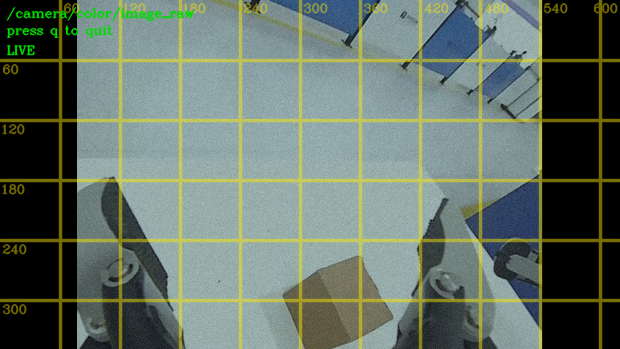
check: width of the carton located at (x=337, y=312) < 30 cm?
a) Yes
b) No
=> a
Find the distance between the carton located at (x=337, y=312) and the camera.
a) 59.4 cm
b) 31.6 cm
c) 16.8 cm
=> b
